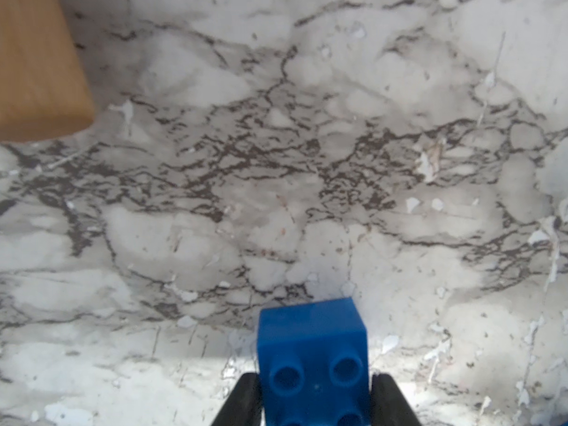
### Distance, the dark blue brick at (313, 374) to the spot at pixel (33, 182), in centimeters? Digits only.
9.7

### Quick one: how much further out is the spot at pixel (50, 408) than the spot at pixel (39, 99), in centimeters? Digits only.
4.4

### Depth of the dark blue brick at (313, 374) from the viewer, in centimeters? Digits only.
8.5

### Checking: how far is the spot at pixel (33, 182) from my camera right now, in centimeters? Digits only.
10.1

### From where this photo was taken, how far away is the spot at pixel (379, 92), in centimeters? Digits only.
9.7

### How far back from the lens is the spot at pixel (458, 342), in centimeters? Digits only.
11.4

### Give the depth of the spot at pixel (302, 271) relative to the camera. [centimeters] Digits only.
10.7

